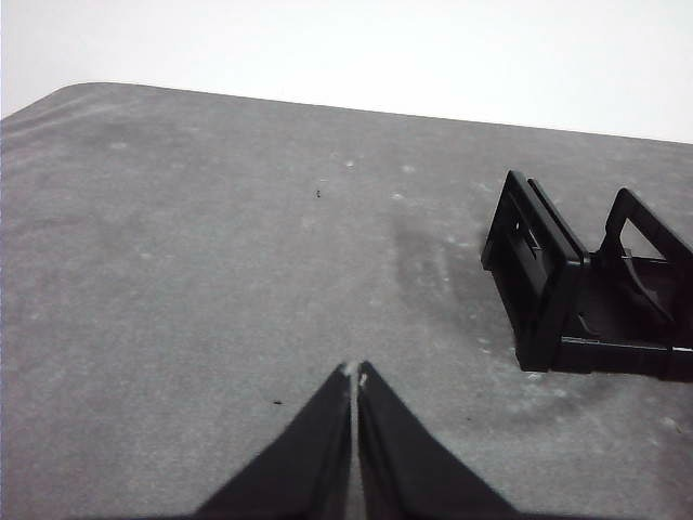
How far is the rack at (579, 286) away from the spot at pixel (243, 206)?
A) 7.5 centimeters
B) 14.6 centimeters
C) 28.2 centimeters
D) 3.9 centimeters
C
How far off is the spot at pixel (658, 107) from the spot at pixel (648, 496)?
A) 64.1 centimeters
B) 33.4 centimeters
A
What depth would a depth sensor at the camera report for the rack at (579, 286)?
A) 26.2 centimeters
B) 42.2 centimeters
A
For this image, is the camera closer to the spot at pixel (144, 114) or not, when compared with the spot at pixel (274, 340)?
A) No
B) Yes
A
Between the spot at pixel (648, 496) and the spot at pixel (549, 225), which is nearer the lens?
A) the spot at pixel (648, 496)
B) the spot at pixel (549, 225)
A
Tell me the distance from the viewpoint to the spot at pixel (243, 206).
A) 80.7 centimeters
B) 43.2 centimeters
B
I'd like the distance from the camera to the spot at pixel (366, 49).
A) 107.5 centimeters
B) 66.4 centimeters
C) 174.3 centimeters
B
